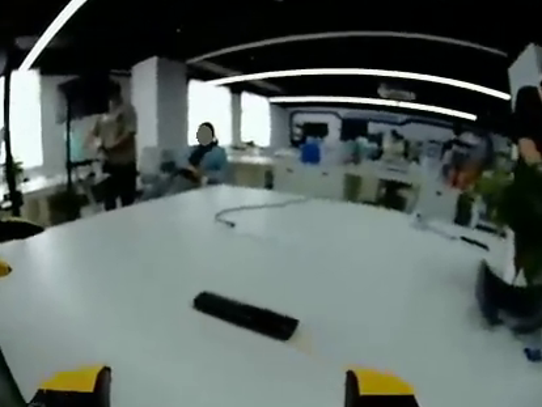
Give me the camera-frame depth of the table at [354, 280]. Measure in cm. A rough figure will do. 47 centimeters.
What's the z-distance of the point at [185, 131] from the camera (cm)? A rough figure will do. 402 centimeters.
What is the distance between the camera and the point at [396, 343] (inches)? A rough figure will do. 12 inches.
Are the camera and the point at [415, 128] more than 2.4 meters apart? Yes.
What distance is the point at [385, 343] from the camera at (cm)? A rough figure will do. 30 centimeters.
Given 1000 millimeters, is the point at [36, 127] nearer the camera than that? No.
